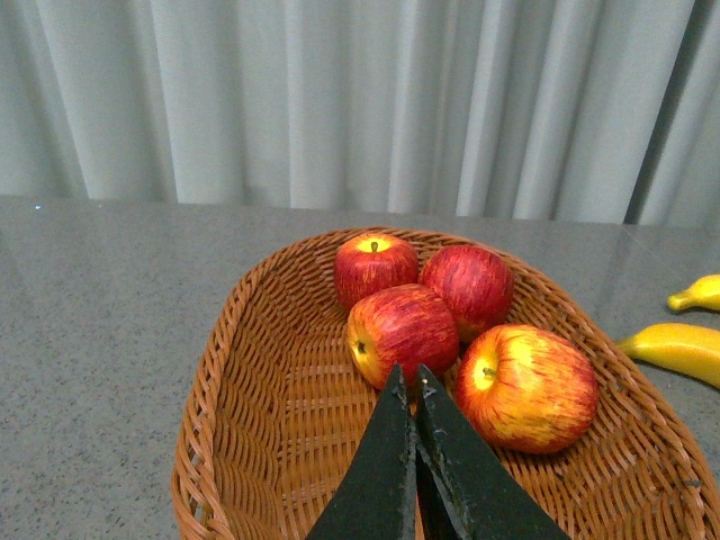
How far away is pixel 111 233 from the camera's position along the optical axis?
545 millimetres

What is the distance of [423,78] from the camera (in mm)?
560

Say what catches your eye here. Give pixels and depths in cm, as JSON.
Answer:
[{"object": "yellow-streaked apple", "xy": [529, 386], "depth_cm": 22.4}, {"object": "basket floor", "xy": [282, 428], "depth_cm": 27.1}, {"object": "red apple", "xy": [404, 326], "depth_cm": 26.8}]

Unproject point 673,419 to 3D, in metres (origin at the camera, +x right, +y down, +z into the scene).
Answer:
(0.151, 0.069, 0.214)

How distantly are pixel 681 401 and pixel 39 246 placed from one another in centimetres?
64.0

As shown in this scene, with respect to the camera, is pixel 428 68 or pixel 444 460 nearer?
pixel 444 460

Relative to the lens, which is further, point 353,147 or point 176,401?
point 353,147

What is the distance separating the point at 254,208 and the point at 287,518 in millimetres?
480

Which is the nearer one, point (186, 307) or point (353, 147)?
point (186, 307)

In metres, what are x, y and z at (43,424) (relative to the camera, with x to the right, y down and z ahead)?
(-0.200, 0.094, 0.282)

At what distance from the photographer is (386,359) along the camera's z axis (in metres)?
0.267

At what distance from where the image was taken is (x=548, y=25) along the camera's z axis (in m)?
0.542

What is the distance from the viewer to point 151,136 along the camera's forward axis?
2.091ft

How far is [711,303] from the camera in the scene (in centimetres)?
42.3

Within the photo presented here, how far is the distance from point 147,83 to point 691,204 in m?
0.778

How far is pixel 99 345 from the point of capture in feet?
1.160

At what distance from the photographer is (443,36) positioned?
0.550 meters

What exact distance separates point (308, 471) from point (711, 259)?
22.08 inches
